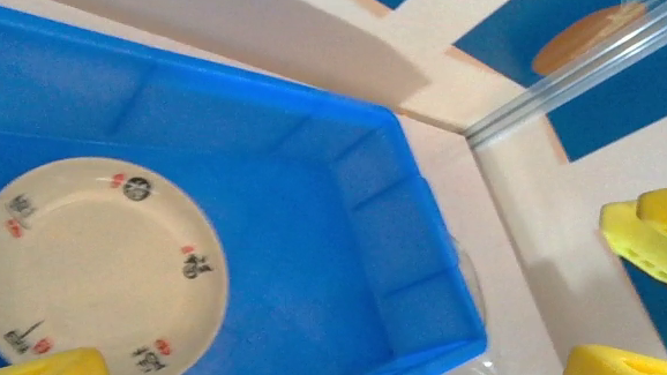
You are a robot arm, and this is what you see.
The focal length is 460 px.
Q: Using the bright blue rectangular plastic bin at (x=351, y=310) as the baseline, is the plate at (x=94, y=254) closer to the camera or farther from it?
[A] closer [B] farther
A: A
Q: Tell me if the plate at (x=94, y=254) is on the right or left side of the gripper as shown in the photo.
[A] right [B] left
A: B
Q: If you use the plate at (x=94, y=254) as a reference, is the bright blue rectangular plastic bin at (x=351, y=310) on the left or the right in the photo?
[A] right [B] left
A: A
